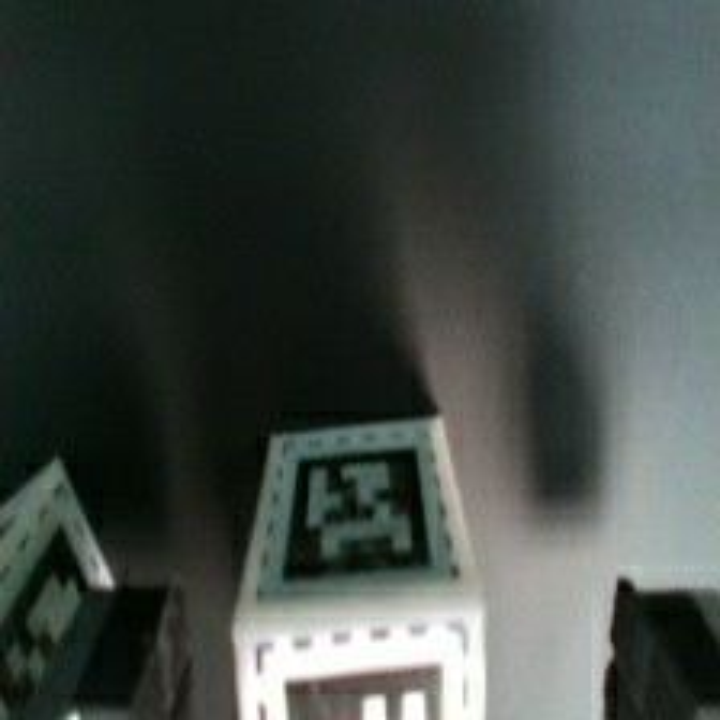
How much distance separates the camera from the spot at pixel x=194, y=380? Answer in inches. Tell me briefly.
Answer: The spot at pixel x=194, y=380 has a depth from the camera of 3 in.
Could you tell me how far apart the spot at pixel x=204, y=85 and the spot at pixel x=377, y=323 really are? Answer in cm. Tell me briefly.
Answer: From the spot at pixel x=204, y=85 to the spot at pixel x=377, y=323 it is 3 cm.
